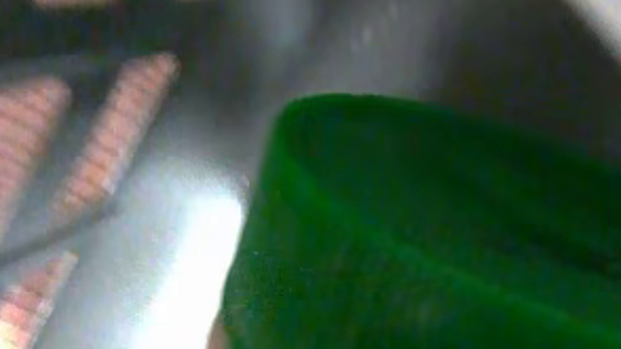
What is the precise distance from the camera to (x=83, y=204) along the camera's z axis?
10.8 centimetres

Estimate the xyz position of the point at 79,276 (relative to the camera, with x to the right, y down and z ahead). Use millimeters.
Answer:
(-37, 17, 122)

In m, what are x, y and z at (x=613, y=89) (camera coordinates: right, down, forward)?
(0.044, -0.013, 0.095)

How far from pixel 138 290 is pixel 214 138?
34mm

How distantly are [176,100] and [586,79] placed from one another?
60mm

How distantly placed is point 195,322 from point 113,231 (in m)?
0.024

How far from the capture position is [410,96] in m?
0.105

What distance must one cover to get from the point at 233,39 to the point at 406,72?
2.5 cm

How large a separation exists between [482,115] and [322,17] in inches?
1.09

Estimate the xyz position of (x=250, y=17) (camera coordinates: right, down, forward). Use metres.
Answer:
(-0.008, -0.022, 0.102)

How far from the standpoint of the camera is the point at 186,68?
0.103 meters

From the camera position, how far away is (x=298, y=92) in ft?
0.360

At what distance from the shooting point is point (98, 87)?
9.1cm

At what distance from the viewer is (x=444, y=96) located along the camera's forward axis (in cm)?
10.3

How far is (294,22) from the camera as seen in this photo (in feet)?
0.341

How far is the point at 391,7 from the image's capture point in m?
0.101

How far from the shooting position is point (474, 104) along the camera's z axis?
102mm

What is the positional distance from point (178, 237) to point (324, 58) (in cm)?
4.0
